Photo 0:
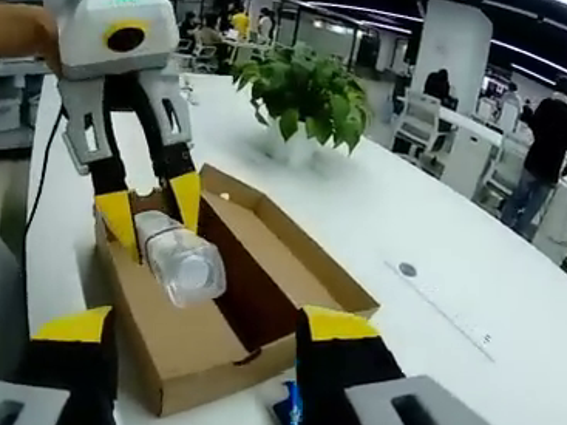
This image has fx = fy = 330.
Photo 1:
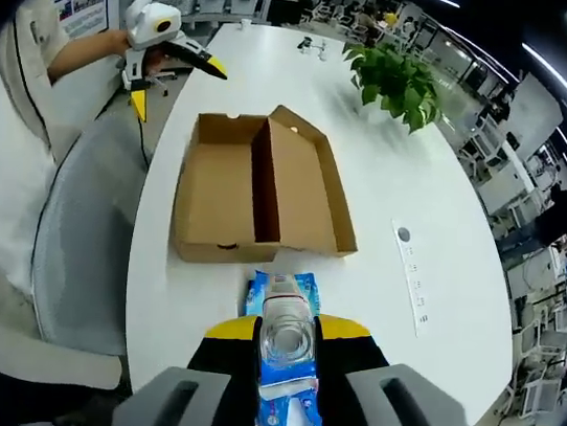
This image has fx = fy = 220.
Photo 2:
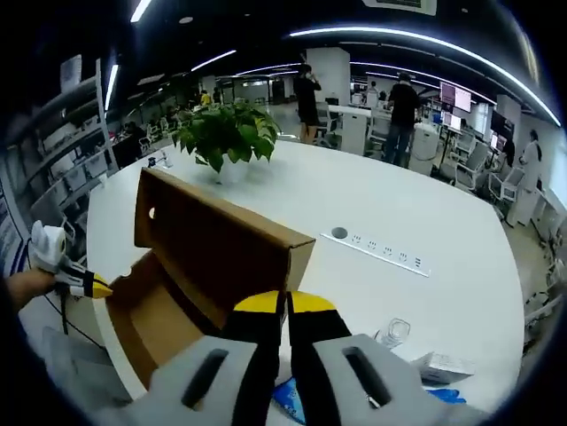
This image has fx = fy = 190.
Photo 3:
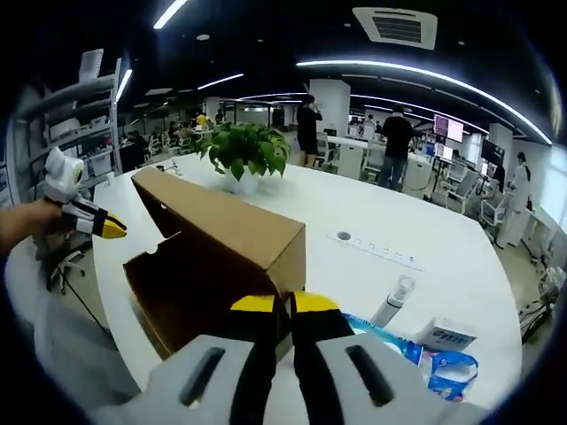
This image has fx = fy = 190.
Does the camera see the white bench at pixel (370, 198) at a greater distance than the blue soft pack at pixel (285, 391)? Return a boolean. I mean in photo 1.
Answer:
true
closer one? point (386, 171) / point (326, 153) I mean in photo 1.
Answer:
Point (326, 153) is the nearer one.
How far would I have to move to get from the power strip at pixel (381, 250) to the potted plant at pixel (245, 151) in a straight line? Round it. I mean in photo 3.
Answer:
Estimated: 0.55 m.
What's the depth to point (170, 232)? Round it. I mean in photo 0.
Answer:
The depth is 0.17 m.
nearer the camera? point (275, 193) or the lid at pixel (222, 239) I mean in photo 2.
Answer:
The lid at pixel (222, 239) is in front.
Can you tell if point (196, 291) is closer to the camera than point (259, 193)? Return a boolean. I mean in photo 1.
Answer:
true
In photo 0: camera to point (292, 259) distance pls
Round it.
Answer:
The camera is 0.51 m from point (292, 259).
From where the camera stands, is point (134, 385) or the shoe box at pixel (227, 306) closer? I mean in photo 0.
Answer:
It's point (134, 385).
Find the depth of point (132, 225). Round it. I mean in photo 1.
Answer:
Close to 0.38 m.
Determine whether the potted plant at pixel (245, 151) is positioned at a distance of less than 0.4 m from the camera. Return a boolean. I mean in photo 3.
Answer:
false
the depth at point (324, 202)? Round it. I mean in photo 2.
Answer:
Maybe 0.56 m.
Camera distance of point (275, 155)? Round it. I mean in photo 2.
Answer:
It's roughly 0.91 m from the lens.
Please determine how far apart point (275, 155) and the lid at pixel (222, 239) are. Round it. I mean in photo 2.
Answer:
My estimate is 0.79 m.
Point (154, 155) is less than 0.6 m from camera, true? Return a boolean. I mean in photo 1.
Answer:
true
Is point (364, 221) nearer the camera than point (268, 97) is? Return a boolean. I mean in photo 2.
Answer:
true
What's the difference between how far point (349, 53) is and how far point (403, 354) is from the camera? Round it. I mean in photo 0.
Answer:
Depth difference is 5.23 m.
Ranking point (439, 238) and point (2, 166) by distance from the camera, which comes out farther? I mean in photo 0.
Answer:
Point (2, 166), it's more distant.
